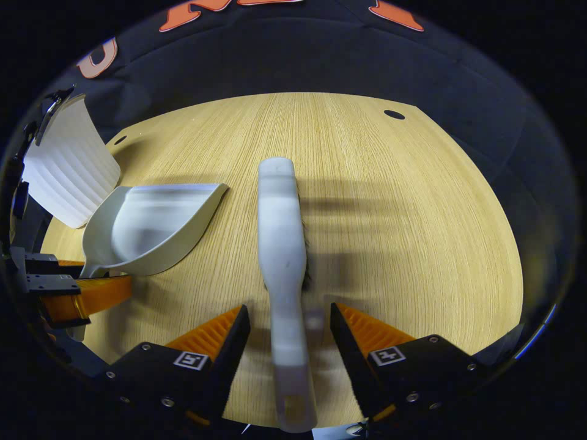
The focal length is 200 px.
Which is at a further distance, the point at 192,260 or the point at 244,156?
the point at 244,156

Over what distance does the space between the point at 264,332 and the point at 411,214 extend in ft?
0.651

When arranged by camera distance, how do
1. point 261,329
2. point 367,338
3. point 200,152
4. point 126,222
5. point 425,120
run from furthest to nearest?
1. point 425,120
2. point 200,152
3. point 126,222
4. point 261,329
5. point 367,338

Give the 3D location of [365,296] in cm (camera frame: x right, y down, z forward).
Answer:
(6.3, 7.3, 14.7)

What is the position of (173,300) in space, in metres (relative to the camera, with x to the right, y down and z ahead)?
(-0.113, 0.087, 0.145)

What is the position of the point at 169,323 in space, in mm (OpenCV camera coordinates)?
(-116, 111, 132)

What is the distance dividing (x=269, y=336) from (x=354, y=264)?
0.101 metres

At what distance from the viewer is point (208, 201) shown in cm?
18.5

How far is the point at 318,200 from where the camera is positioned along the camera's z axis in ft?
0.650

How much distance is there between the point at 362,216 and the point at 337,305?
101 millimetres

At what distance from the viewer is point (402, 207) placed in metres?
0.194

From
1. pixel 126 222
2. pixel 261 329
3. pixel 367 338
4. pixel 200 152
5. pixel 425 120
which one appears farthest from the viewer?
pixel 425 120

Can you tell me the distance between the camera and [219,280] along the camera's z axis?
15.7 cm

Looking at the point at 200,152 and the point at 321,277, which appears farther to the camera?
the point at 200,152

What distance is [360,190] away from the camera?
0.675 feet

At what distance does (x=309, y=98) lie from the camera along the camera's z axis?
0.342 meters

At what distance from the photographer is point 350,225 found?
0.599ft

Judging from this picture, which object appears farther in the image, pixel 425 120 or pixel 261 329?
pixel 425 120

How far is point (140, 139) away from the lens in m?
0.303

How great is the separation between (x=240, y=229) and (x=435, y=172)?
0.930 ft

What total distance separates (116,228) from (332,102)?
1.503 feet

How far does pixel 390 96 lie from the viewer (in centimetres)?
35.4

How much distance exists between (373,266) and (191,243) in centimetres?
17.3
